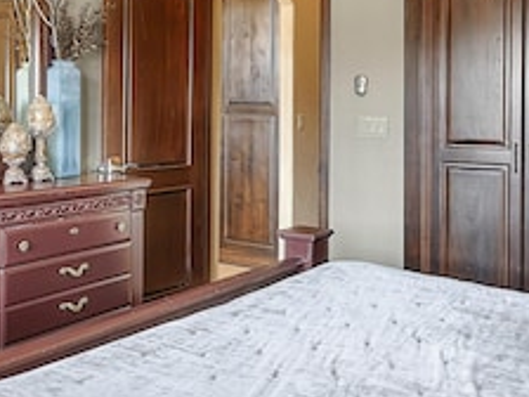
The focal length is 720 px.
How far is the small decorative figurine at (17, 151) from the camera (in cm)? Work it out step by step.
Opposite edges: (15, 121), (15, 186)
Physical span ≈ 29.3 cm
Span in the image = 186 − 121 = 65 px
Depth = focal length × physical span / span in the image = 720 × 29.3 / 65 = 324.6 cm
